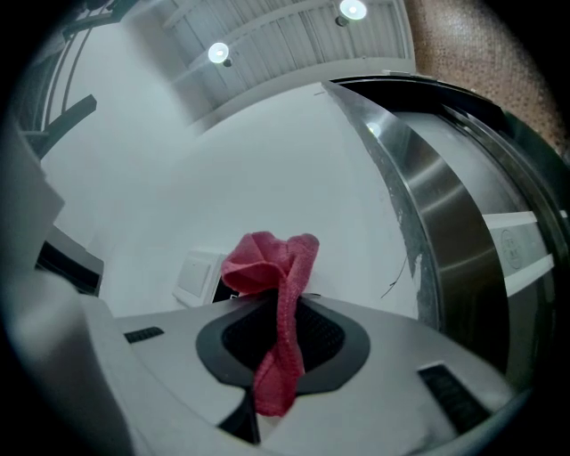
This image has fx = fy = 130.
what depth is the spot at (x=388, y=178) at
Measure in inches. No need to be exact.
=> 4 in
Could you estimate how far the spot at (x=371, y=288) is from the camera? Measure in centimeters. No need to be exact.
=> 9 cm
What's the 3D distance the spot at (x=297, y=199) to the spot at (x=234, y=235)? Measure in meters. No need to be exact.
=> 0.10 m
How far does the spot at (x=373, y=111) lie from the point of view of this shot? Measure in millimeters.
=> 179 mm
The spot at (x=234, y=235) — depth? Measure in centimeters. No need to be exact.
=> 17 cm
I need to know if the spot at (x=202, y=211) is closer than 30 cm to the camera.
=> yes
